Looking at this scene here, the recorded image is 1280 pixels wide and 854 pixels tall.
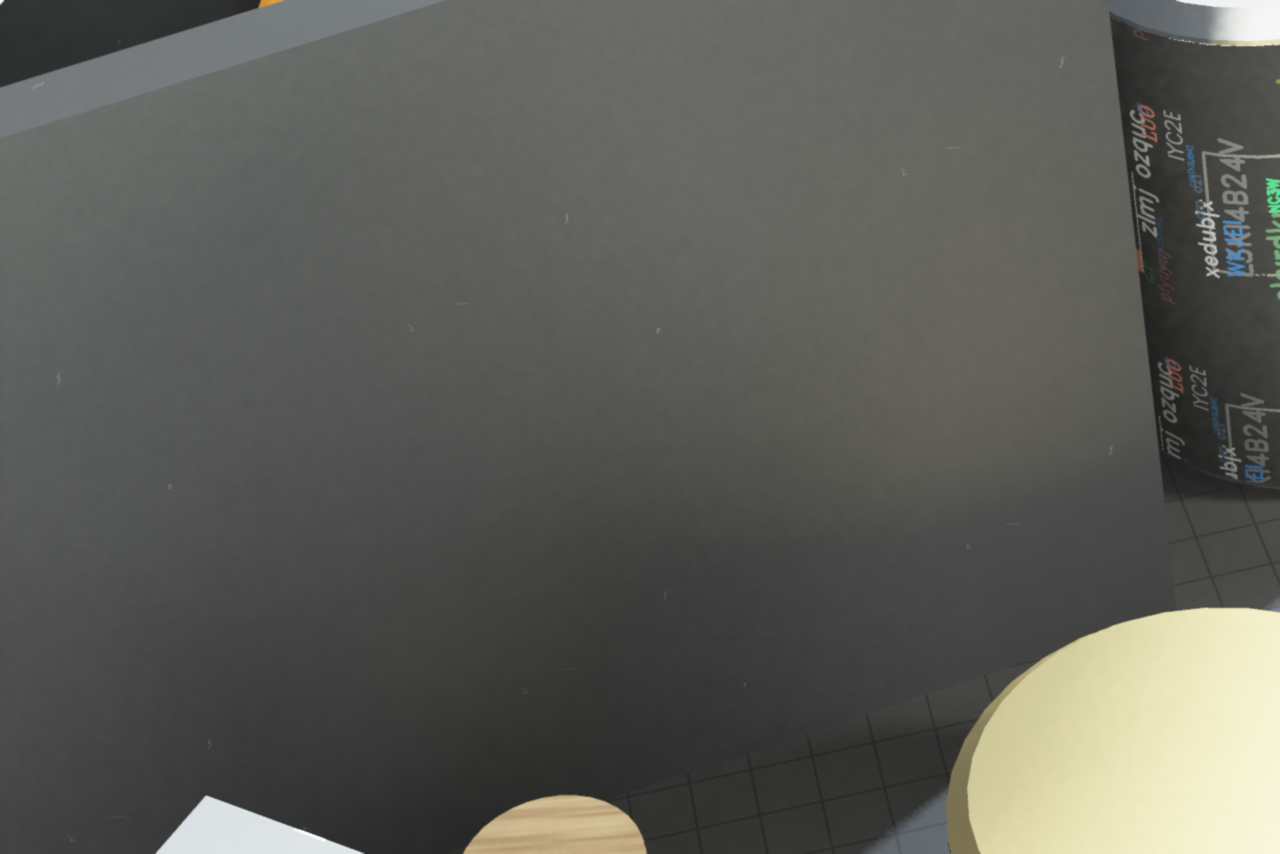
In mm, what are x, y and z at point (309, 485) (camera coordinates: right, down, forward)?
(-54, 10, 493)

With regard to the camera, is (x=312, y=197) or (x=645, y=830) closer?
(x=312, y=197)

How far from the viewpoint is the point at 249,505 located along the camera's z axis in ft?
1.614

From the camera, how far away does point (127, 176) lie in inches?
17.71

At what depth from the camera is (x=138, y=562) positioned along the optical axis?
0.493m

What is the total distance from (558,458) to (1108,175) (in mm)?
102

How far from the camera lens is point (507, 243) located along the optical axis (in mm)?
474

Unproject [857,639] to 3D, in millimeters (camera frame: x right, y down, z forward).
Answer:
(39, 38, 544)

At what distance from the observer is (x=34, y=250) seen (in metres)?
0.453

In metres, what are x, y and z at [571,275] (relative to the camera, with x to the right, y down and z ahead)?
(-0.011, -0.024, 0.481)

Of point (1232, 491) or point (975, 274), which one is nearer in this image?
point (975, 274)

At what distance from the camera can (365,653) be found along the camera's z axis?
1.696ft

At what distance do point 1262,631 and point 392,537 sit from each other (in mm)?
146

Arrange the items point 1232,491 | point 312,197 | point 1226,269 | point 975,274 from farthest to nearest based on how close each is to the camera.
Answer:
1. point 1232,491
2. point 1226,269
3. point 975,274
4. point 312,197

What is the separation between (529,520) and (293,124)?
9.0cm

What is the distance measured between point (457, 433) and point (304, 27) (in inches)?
3.09

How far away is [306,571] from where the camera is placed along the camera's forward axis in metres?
0.503

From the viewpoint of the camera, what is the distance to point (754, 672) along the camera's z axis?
21.36 inches

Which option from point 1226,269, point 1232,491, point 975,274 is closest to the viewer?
point 975,274

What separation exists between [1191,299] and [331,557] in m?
0.166

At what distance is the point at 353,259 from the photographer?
0.469 metres

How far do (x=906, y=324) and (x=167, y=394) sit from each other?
0.122 meters

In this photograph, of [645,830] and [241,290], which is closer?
[241,290]
